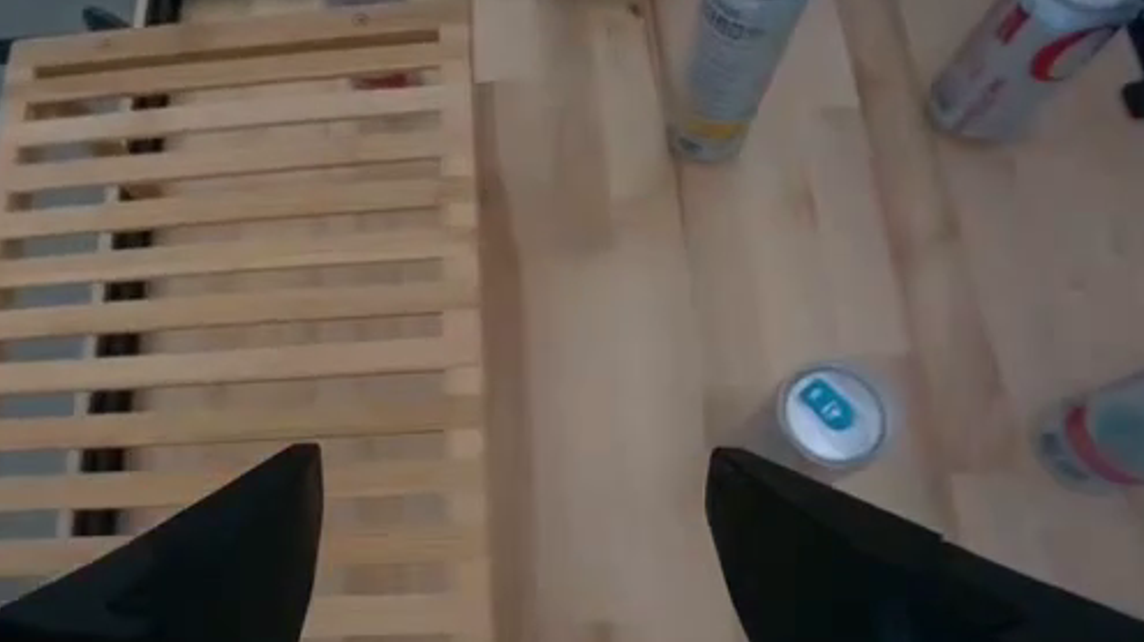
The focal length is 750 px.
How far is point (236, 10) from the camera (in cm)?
62.5
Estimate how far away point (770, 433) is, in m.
0.35
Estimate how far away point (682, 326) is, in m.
0.50
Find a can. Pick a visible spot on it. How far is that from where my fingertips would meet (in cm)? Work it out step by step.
Where the fingertips would meet: at (536, 489), depth ≈ 11.0 cm
Can: at (1071, 1), depth ≈ 41.4 cm
Ahead = object depth − fingertip depth = 41.4 − 11.0 = 30.4 cm
Right of the fingertips ≈ 32.8 cm
Down from the fingertips ≈ -21.9 cm
Total distance = √(ahead² + right² + down²) = √(30.4² + 32.8² + (-21.9)²) = 49.8 cm
